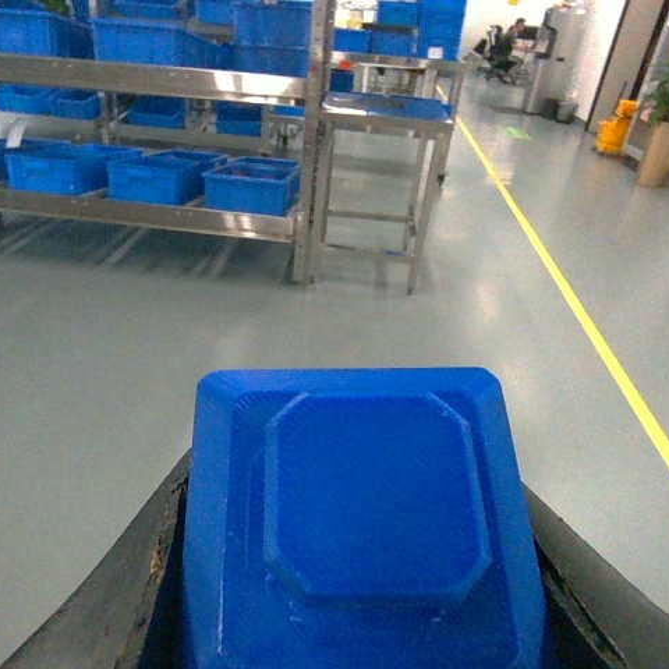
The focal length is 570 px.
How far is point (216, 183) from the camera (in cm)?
226.7
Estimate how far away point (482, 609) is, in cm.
6.5
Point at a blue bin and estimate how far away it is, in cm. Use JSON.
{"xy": [358, 528], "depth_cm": 6.5}
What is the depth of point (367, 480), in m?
0.068
